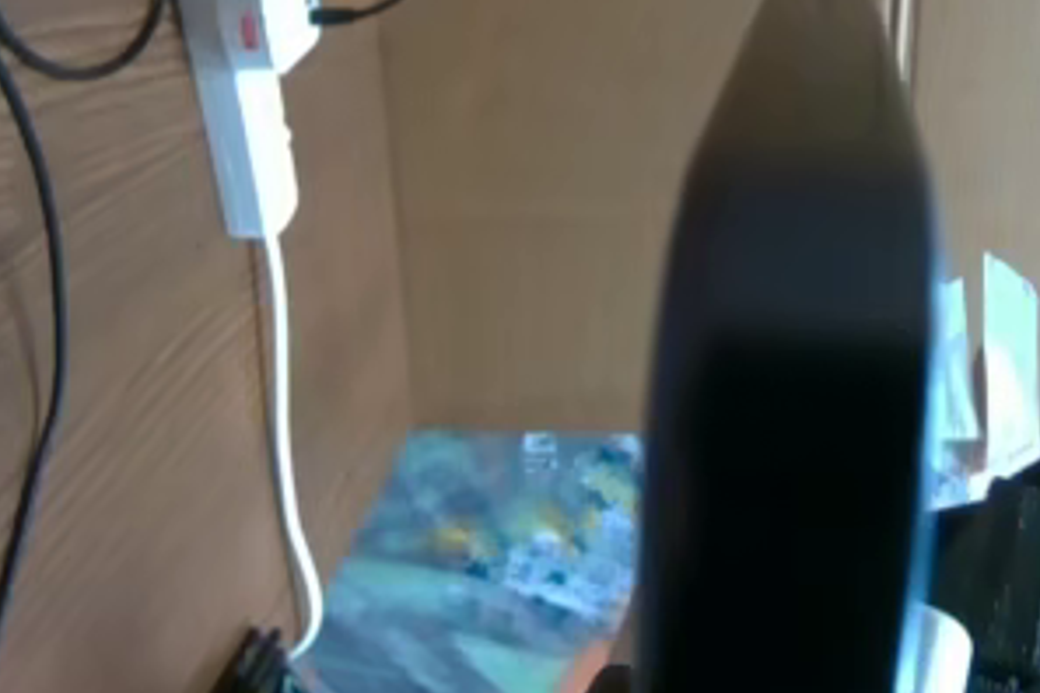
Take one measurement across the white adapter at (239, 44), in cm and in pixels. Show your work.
Physical span ≈ 6.7 cm
Edge pixels: (191, 55), (318, 27)
Span in the image = √((318 - 191)² + (55 - 27)²) = 130 px
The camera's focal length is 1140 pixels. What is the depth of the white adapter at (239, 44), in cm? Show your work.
Depth = focal length · physical span / span in the image = 1140 · 6.7 / 130 = 58.8 cm
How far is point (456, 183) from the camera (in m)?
1.02
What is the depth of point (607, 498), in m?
1.14
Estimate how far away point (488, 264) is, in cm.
104.8
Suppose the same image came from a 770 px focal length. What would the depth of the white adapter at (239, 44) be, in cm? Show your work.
Depth = focal length · physical span / span in the image = 770 · 6.7 / 130 = 39.7 cm
